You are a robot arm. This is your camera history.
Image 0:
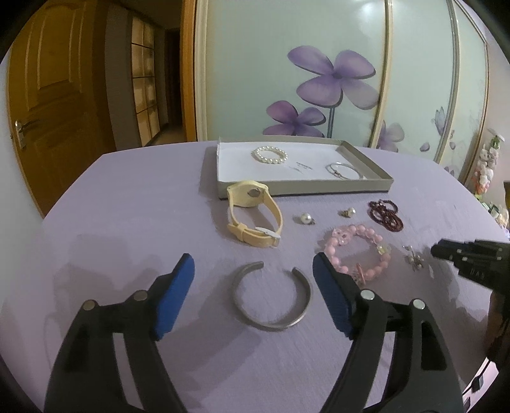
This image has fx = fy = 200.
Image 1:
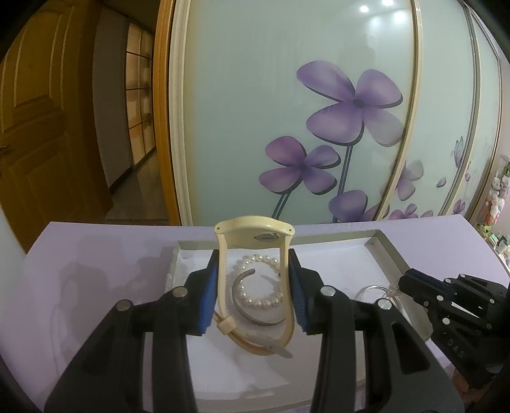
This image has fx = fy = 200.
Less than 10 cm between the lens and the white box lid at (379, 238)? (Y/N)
N
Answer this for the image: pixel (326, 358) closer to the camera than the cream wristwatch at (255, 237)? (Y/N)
Y
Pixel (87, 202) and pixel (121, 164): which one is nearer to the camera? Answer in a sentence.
The nearer one is pixel (87, 202).
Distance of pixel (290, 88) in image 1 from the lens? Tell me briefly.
Maybe 46.5 cm.
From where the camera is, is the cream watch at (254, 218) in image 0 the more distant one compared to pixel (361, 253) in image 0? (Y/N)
Y
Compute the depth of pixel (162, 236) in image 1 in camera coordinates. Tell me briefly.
Looks like 26.1 cm.
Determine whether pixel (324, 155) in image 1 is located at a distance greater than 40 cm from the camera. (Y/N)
Y
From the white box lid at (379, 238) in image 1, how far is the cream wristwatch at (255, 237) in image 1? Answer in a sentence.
I'd say 24.2 cm.
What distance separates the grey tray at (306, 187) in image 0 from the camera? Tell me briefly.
Depth: 26.1 cm.
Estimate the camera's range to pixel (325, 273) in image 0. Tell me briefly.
Maybe 9.3 cm.
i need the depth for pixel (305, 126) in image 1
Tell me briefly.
53.5 cm from the camera.
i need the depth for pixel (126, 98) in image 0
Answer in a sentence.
I'd estimate 165.1 cm.
